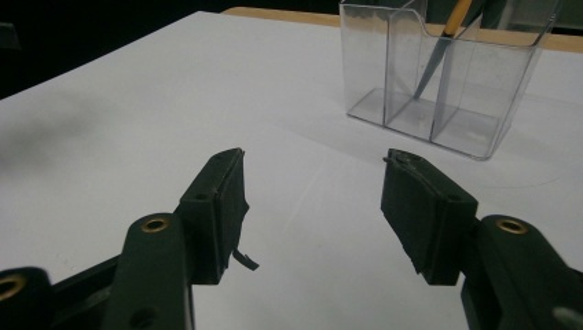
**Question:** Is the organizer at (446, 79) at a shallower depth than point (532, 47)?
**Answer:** no

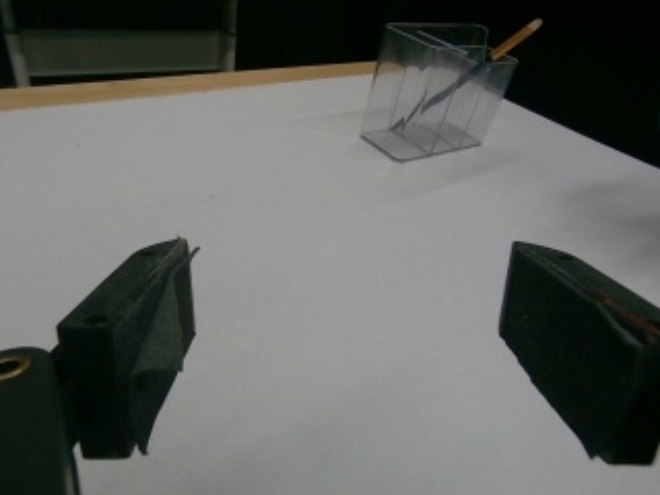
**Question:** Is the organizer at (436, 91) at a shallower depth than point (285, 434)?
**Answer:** no

